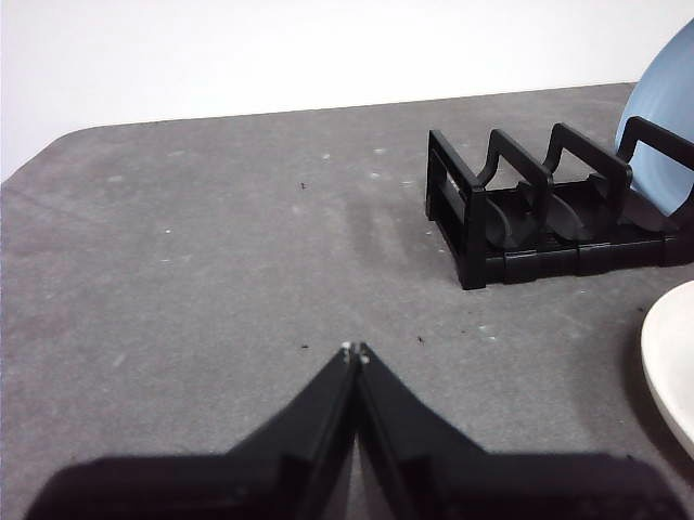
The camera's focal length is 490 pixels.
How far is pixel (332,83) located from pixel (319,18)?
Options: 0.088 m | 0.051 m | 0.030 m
0.088 m
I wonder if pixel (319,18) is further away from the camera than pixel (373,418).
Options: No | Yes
Yes
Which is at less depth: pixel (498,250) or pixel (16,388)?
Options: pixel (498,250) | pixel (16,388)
pixel (16,388)
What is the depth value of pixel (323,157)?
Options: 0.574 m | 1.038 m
0.574 m
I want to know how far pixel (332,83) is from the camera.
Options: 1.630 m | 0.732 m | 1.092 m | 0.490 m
0.732 m
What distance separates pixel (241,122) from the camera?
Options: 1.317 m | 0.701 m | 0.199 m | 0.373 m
0.701 m
